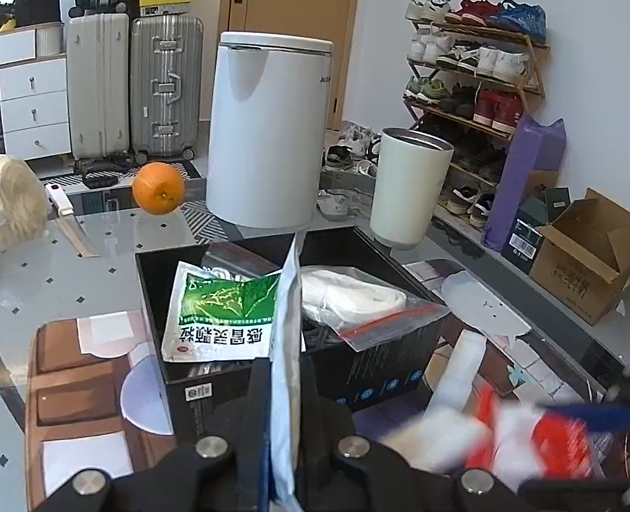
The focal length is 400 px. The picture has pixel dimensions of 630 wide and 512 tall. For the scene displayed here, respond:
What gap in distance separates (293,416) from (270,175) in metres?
0.39

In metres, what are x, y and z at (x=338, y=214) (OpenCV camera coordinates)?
(0.032, -0.055, 0.529)

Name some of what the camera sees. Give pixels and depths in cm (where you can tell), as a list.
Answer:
- green packet (221, 314): 23.5 cm
- white cylinder (409, 186): 42.0 cm
- knife (74, 224): 40.9 cm
- black box (210, 400)
- thin sachet (285, 405): 8.1 cm
- white bin (270, 128): 41.2 cm

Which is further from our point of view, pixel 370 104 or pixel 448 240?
pixel 370 104

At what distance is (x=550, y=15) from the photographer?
126.7 cm

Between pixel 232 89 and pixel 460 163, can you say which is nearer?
pixel 232 89

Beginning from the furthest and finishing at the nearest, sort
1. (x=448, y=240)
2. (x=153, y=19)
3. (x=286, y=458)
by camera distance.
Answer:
(x=153, y=19) → (x=448, y=240) → (x=286, y=458)

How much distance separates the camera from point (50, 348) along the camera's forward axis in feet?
0.81

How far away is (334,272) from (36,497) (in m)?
0.24

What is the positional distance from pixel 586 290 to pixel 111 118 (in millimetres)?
2094

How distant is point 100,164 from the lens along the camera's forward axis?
5.502 feet

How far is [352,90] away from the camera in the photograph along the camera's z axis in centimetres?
261.3

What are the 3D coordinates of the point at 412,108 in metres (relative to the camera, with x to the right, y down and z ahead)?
(0.535, -0.798, 2.003)

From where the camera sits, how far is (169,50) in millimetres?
1565

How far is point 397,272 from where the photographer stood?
0.28 meters

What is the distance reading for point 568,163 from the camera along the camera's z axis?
1407 millimetres

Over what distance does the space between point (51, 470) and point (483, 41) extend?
6.291 ft

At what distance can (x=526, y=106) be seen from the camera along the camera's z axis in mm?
1355
